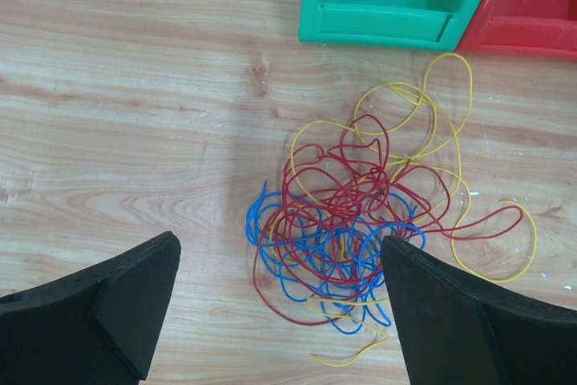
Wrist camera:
The red bin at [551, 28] is located 26 cm from the end effector's fingertips.
